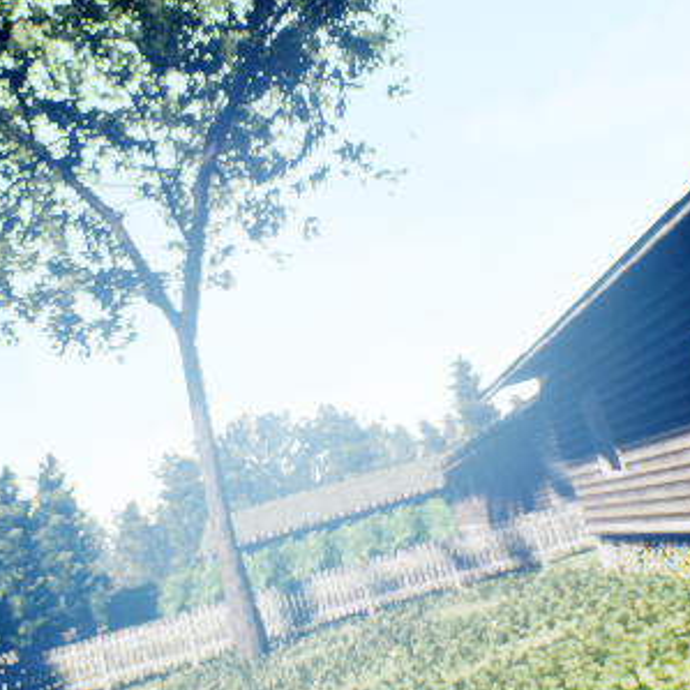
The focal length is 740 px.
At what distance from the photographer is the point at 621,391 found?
12.8 meters

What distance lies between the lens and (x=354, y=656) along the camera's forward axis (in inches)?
533

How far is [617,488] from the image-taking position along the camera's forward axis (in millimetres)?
14098

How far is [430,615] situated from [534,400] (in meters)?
10.6

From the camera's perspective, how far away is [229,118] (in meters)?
20.6

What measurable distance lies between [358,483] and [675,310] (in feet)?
144

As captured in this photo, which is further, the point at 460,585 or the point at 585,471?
the point at 460,585

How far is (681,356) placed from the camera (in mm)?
10569

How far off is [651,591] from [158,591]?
37.9m

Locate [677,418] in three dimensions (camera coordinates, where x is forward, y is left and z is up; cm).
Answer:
(1116, -490, -112)

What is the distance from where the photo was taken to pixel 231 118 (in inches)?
785

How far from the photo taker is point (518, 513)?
29292 mm

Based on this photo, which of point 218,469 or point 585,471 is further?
point 218,469

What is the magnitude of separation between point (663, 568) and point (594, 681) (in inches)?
284

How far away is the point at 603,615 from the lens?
37.0 feet

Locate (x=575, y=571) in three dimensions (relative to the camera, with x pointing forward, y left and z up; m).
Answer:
(16.92, -5.21, -5.18)

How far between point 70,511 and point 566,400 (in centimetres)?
4001

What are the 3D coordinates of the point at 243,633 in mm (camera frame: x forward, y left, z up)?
(17975, 2545, -7162)

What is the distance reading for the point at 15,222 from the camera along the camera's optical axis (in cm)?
1743

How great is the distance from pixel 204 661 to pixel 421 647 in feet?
32.7
